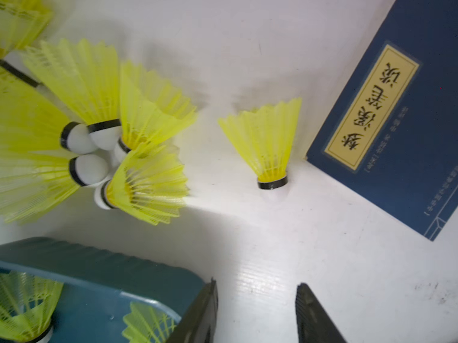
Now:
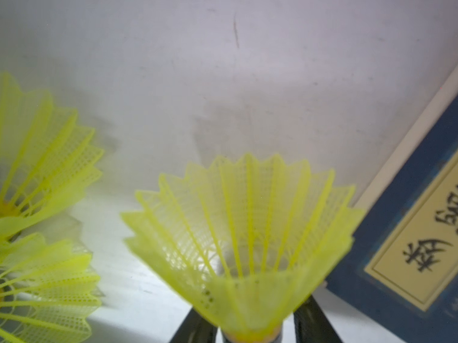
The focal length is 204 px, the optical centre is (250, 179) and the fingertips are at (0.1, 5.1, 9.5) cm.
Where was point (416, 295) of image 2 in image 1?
[350, 162]
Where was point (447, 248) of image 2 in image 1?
[361, 137]
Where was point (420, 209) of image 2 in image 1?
[346, 119]
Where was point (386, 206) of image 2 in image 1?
[331, 119]
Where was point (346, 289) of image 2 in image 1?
[317, 161]
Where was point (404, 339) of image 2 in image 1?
[346, 185]
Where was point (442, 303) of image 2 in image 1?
[362, 165]
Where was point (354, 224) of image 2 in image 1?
[318, 129]
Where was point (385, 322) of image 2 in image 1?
[337, 177]
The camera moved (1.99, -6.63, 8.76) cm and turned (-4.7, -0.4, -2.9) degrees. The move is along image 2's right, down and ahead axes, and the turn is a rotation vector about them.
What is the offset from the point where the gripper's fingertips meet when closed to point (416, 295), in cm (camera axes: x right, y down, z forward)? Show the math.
In image 1: (350, 162)
Lens distortion: small
Corrected for the turn = (350, 162) rotated by (4.7, 0.4, 2.9) degrees = (354, 150)
Disparity in y = 150 - 295 = -145 px
Pixels from centre = 150 - 179 = -29 px
Depth = (focal length · move down - pixels from centre · move ahead) / disparity = (204 · (-6.63) - (-29) · 8.76) / (-145) = (-1352.52 - (-254.04)) / (-145) = -1098.48 / (-145) = 7.6 cm
Right of the camera ≈ 6.2 cm
Down from the camera ≈ 4.1 cm
From the fingertips = (right, down, depth) - fingertips = (6.2, 4.1, 7.6) - (0.1, 5.1, 9.5) = (6.1, -1.0, -1.9) cm
Between the fingers? no
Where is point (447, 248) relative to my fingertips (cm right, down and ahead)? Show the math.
In image 1: (361, 137)
Lens distortion: small, but non-square pixels can throw off triangulation
Depth by eye ≈ 7.8 cm
Right of the camera ≈ 7.6 cm
Down from the camera ≈ 2.5 cm
From the fingertips = (right, down, depth) - fingertips = (7.6, 2.5, 7.8) - (0.1, 5.1, 9.5) = (7.5, -2.6, -1.7) cm
Between the fingers? no
